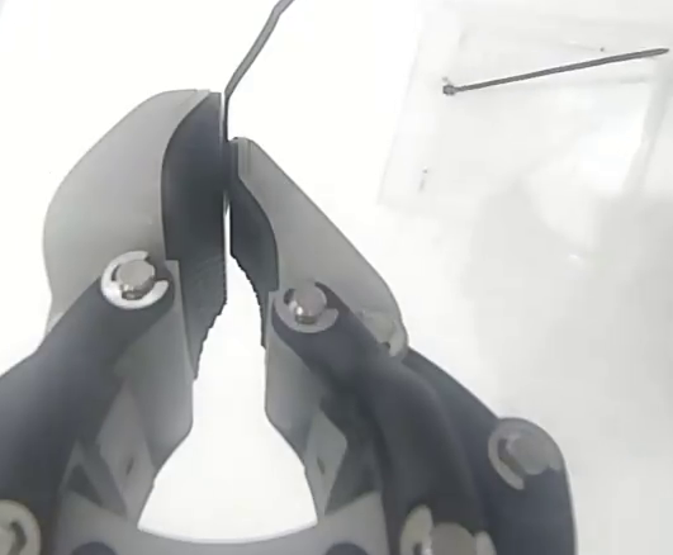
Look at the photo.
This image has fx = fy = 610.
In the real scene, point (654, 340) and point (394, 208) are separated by 12.2 cm, point to point.
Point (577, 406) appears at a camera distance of 29.2 cm.
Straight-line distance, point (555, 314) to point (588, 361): 2.2 cm.
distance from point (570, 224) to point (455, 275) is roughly 5.6 cm
